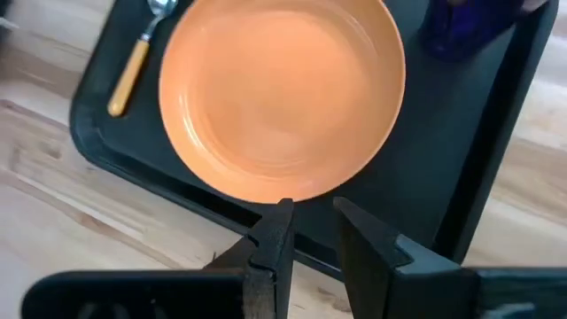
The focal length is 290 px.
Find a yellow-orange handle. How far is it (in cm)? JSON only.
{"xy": [122, 89], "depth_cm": 34.8}
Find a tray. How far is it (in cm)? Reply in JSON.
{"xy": [422, 185], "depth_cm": 27.9}
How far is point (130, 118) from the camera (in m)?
0.350
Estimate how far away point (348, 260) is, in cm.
8.8
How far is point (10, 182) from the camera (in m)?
0.377
